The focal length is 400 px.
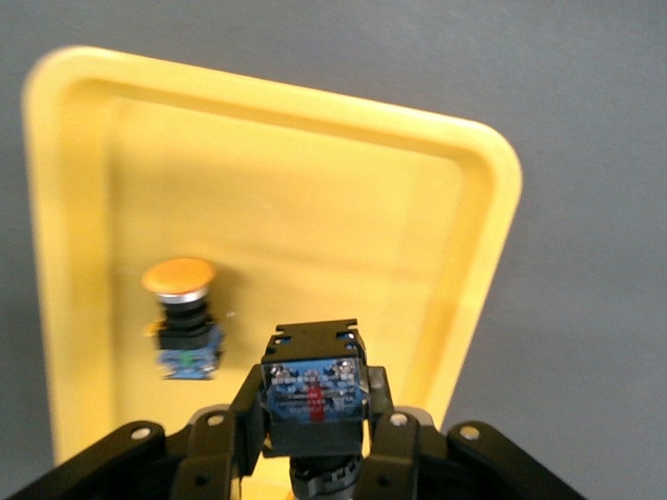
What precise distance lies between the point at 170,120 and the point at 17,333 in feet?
0.656

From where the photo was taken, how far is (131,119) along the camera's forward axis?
23.5 centimetres

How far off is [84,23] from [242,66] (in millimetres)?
89

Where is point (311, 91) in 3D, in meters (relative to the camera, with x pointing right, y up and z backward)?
(-0.013, 0.082, -0.206)

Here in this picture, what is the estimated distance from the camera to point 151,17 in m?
0.220

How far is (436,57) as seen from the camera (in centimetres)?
22.7

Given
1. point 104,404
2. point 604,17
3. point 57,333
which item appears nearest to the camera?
point 604,17

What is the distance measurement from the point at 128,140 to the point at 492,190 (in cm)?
21.4

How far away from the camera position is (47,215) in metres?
0.226

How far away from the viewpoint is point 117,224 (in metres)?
0.258

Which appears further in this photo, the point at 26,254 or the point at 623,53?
the point at 26,254

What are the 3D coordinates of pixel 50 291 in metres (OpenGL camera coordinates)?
(-0.174, -0.024, -0.243)

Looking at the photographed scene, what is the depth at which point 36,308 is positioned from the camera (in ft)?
0.929

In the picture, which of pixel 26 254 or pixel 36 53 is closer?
pixel 36 53

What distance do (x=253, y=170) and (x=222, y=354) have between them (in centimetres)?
13.3

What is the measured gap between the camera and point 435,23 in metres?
0.221

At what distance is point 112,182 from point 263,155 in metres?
0.096

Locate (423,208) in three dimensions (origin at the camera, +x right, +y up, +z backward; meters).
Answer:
(0.055, 0.027, -0.255)

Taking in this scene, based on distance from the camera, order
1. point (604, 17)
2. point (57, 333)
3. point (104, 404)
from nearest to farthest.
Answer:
point (604, 17) < point (57, 333) < point (104, 404)

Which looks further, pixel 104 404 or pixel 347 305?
pixel 104 404

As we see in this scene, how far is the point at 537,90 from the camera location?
0.232m

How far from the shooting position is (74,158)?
8.83 inches

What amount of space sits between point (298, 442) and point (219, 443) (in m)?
0.038
